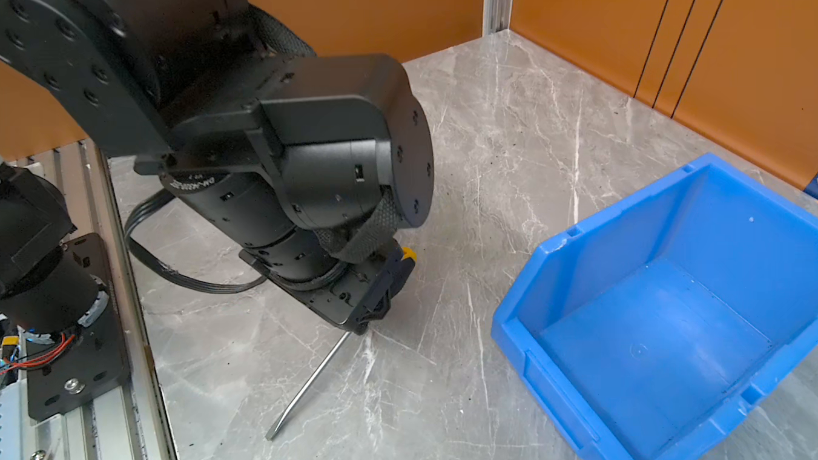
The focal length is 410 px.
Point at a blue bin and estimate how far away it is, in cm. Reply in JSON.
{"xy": [665, 310], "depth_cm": 39.4}
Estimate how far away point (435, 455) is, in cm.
31.6
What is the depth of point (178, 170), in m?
0.178
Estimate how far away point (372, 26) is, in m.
0.719
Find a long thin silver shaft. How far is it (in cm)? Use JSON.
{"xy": [318, 370], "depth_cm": 35.8}
